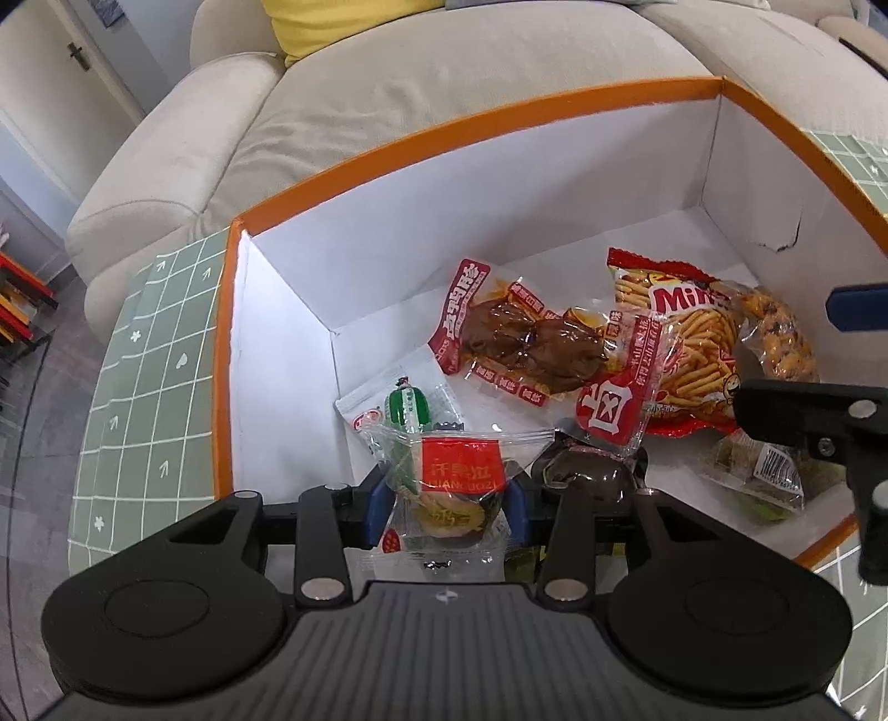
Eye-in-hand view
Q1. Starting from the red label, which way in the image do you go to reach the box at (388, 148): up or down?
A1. up

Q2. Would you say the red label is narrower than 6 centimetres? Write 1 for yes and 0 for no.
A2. 1

